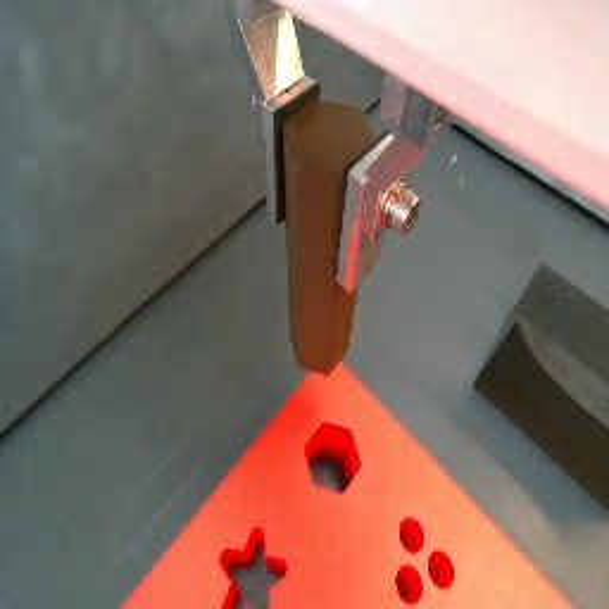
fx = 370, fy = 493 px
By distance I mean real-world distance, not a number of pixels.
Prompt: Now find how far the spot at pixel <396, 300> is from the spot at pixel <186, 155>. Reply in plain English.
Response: My estimate is 0.224 meters.

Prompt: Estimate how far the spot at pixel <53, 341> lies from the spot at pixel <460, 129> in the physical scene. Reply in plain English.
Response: The distance is about 0.482 meters.

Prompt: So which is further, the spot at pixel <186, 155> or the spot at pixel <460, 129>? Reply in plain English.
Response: I think the spot at pixel <460, 129>.

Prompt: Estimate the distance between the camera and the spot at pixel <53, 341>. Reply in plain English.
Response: Looks like 0.296 meters.

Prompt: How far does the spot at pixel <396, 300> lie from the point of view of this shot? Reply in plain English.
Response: Roughly 0.354 meters from the viewpoint.

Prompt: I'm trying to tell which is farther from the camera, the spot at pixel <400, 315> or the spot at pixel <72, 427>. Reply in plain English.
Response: The spot at pixel <400, 315>, I'd say.

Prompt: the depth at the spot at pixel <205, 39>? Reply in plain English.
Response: The spot at pixel <205, 39> sits about 0.352 meters away.

